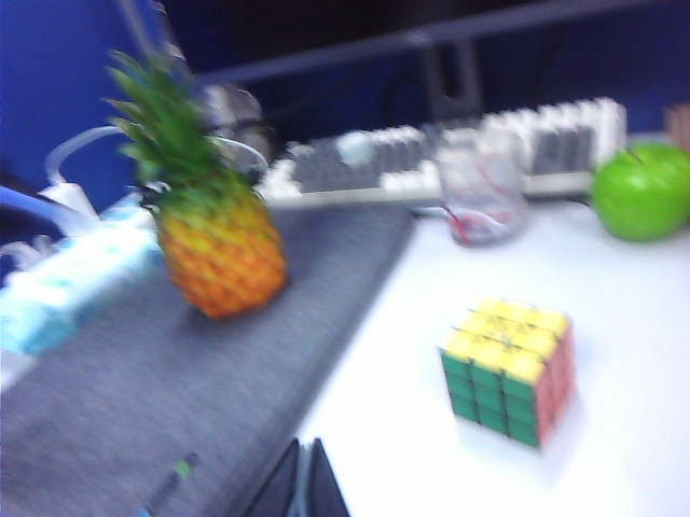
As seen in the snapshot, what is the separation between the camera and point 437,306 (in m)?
0.417

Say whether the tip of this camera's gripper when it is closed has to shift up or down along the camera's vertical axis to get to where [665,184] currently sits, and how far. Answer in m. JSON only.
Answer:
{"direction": "up", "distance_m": 0.092}

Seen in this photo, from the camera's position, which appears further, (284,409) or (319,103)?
(319,103)

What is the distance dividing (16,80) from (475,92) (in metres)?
0.674

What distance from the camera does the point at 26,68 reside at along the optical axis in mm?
747

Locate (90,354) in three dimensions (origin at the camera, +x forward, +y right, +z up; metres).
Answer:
(0.446, -0.236, -0.089)

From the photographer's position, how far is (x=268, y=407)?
33.6cm

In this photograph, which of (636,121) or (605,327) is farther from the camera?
(636,121)

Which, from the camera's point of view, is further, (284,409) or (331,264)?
(331,264)

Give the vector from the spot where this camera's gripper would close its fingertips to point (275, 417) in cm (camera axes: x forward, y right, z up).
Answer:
(23.3, -4.2, -7.0)

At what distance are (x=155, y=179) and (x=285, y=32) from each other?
0.246 meters

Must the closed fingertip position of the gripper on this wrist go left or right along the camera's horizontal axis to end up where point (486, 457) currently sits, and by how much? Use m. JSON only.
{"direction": "right", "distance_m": 0.088}

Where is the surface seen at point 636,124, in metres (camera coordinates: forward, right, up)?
(0.581, 0.337, 0.157)

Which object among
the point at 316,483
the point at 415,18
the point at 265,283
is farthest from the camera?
the point at 415,18

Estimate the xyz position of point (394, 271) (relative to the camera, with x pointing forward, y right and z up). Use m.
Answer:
(0.477, 0.042, -0.015)

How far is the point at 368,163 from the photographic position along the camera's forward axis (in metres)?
0.618

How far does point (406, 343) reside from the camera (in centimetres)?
38.7

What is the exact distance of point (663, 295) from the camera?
1.180 ft

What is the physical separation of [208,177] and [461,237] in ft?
0.789

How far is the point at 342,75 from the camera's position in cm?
70.9

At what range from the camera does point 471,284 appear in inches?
16.88

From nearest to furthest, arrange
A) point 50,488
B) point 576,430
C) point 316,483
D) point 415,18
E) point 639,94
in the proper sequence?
point 316,483, point 576,430, point 50,488, point 415,18, point 639,94

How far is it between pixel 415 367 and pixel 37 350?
382 mm

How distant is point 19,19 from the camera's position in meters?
0.736

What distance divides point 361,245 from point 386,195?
0.334ft

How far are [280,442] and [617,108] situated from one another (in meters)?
0.474

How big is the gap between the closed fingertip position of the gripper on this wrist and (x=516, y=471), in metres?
0.223
